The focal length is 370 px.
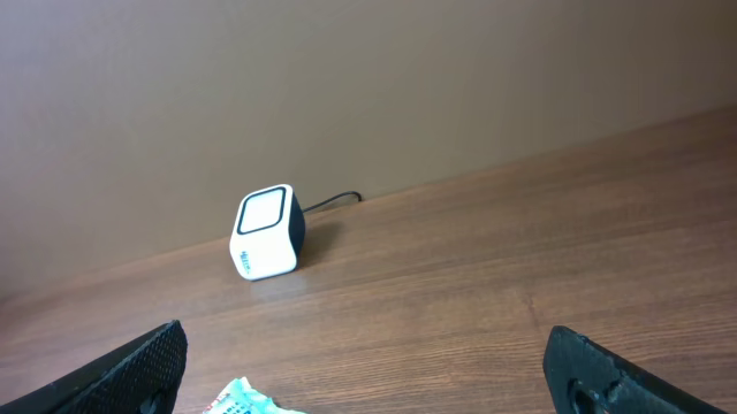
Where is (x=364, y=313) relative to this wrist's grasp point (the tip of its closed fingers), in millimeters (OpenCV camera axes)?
(0, 78, 297)

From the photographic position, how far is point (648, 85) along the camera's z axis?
52.9 cm

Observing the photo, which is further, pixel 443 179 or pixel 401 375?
pixel 443 179

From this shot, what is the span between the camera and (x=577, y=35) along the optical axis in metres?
0.506

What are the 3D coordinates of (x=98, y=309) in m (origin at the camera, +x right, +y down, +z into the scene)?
(-0.436, 0.171, 0.605)

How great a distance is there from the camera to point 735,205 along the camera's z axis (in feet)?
1.168

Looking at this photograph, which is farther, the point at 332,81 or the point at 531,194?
the point at 332,81

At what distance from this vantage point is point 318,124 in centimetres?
59.4

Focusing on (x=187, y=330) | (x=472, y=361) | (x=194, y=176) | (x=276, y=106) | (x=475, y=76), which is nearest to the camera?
(x=472, y=361)

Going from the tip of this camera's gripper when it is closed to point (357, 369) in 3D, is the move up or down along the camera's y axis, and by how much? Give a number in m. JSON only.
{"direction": "down", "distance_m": 0.110}

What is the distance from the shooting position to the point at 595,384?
7.4cm

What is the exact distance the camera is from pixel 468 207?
515 millimetres

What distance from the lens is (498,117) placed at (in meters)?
0.567

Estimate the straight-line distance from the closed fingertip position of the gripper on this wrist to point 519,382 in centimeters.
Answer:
22.7

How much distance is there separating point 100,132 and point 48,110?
8.7 cm

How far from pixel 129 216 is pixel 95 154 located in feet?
0.417

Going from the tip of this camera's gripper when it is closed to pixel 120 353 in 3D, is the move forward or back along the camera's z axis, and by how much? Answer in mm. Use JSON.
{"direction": "back", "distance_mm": 21}

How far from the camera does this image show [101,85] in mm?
591

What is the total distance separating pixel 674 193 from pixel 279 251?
46.4cm

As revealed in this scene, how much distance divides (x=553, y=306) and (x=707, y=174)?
0.873 ft

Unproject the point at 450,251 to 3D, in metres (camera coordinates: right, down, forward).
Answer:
(0.100, 0.054, 0.438)

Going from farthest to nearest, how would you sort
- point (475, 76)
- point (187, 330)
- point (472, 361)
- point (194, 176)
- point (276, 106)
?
point (194, 176)
point (276, 106)
point (475, 76)
point (187, 330)
point (472, 361)

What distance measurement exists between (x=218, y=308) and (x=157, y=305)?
133mm

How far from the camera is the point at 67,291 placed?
725 millimetres

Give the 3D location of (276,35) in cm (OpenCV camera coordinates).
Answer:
(-12.7, -24.6, 53.5)

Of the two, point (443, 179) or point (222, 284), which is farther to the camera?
point (443, 179)

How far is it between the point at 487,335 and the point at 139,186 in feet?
2.102
